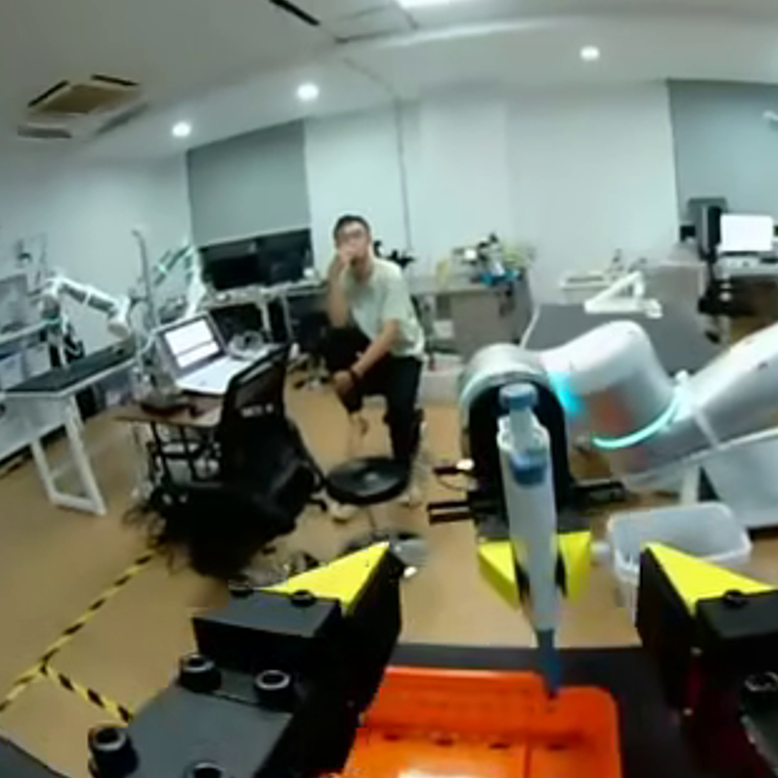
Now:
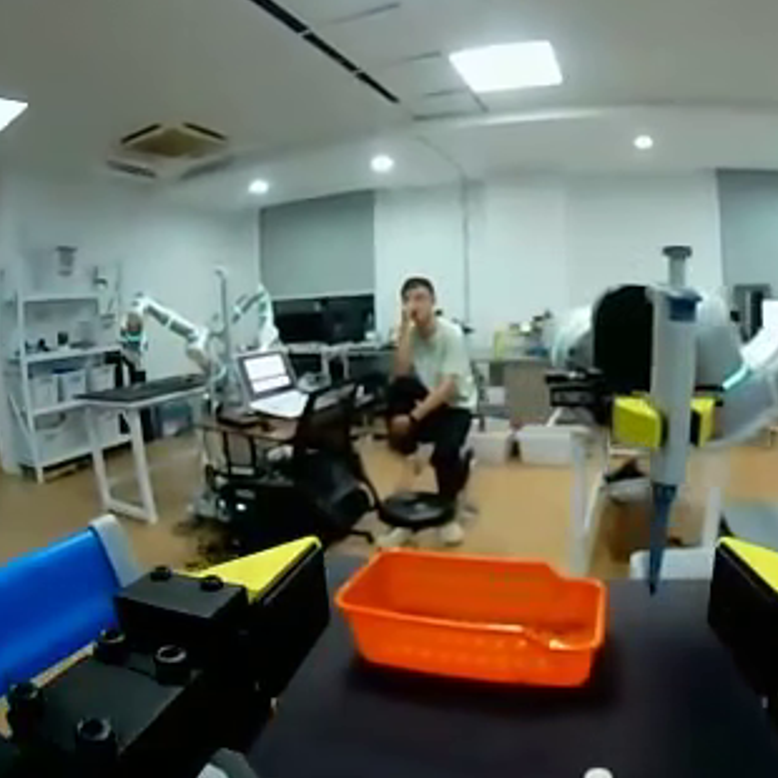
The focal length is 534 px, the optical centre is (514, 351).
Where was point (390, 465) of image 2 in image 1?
[335, 421]
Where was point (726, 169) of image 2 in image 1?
[678, 79]
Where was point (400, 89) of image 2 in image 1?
[320, 10]
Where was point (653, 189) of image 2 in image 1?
[600, 100]
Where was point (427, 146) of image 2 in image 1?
[354, 69]
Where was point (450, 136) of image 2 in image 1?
[378, 57]
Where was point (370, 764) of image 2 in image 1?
out of view
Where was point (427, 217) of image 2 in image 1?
[360, 142]
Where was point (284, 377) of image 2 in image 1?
[212, 344]
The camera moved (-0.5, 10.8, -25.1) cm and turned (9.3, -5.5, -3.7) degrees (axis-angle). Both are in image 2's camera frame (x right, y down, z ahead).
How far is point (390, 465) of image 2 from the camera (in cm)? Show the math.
In image 1: (335, 421)
Lens distortion: too large to triangulate
Depth by eye ≈ 383.9 cm
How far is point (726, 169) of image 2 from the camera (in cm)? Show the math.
In image 1: (678, 79)
Lens distortion: too large to triangulate
Depth by eye ≈ 500.3 cm
